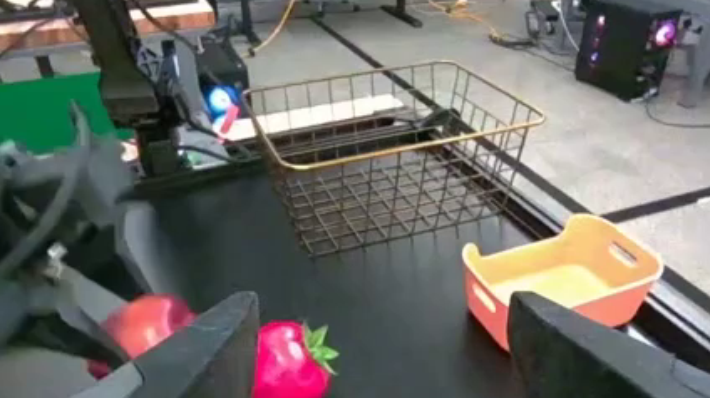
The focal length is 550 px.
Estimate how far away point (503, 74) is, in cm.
343.3
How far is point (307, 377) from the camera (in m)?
0.373
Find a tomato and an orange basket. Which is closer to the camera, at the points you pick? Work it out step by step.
Tomato: at (293, 372), depth ≈ 36.9 cm
Orange basket: at (588, 268), depth ≈ 51.9 cm
Compare the depths: 36.9 < 51.9
Closer: tomato
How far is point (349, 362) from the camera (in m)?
0.450
